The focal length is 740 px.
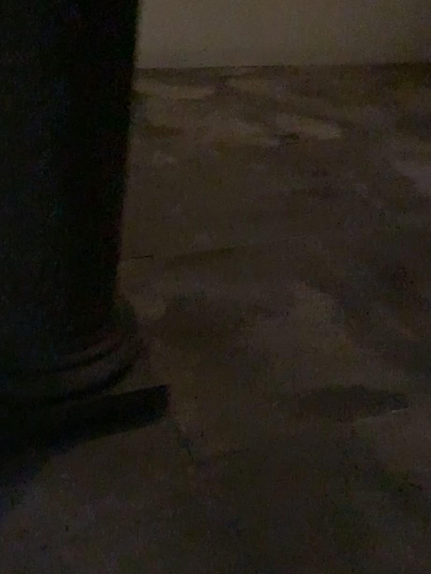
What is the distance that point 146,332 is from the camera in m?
2.39

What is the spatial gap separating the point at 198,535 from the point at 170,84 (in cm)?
331

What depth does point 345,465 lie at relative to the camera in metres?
2.03

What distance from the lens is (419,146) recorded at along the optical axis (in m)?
4.18

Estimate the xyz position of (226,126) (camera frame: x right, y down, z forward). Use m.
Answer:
(0.06, -0.88, 4.02)

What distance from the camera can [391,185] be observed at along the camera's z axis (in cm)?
368

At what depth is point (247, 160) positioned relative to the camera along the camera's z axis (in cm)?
367

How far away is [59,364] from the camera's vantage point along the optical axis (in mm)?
1908

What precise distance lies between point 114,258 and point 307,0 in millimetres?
3464

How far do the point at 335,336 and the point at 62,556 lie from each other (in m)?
1.22

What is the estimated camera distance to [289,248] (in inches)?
118

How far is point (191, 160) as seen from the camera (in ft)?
11.7

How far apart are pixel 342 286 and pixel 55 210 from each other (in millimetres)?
1404

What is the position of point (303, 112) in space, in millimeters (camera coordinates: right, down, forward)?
(524, -1040, 4396)

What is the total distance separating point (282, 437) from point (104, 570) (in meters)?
0.65

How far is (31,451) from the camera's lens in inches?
75.4

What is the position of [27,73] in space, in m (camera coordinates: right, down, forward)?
(-0.39, -0.44, 1.52)

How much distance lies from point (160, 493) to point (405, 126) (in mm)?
3219
